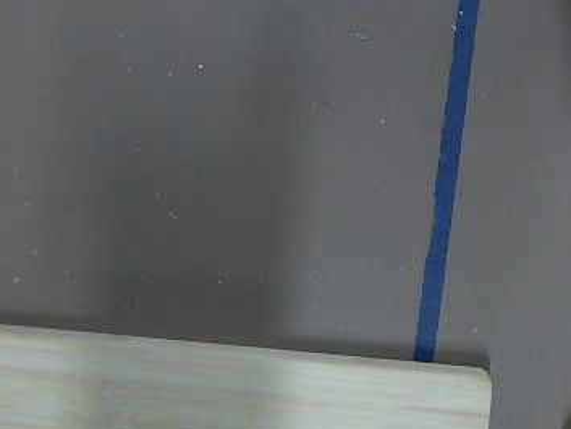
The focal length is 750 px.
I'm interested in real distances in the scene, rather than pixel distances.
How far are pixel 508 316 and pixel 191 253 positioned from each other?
0.509 ft

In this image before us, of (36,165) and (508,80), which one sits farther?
(36,165)

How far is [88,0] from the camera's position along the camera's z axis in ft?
1.199

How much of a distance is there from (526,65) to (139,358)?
227mm

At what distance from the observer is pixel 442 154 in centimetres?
35.1

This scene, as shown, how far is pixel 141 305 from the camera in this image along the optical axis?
375 mm

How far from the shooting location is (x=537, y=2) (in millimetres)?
339

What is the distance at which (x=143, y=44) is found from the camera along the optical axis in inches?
14.33

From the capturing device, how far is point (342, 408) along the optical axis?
1.161ft

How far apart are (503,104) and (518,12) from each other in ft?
0.146

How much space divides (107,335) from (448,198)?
17.3 centimetres

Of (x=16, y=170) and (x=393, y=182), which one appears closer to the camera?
(x=393, y=182)

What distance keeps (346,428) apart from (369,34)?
0.184 metres

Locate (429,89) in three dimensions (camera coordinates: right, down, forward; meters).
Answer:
(0.068, -0.059, 0.349)

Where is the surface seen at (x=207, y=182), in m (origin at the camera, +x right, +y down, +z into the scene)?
(-0.037, -0.016, 0.366)

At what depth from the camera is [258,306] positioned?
1.207 ft

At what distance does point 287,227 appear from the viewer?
14.30 inches

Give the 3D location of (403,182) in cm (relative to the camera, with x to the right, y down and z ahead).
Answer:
(5.6, -1.5, 35.4)

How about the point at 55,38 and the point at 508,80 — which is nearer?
the point at 508,80

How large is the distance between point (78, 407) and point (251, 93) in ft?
0.545

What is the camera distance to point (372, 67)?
1.152 feet
